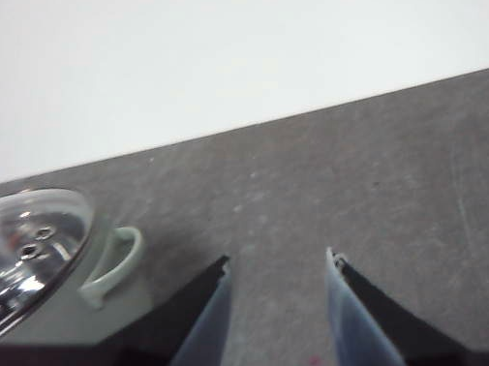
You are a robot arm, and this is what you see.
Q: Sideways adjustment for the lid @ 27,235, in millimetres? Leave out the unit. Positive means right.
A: -246
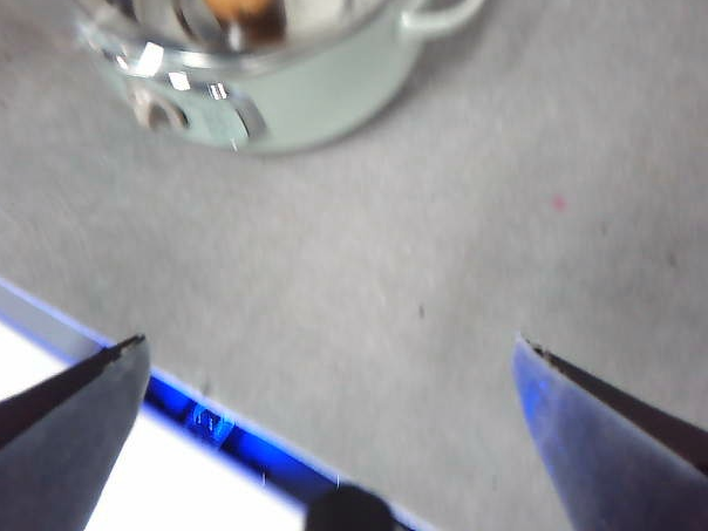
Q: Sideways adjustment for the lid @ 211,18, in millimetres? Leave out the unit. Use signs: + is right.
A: -96
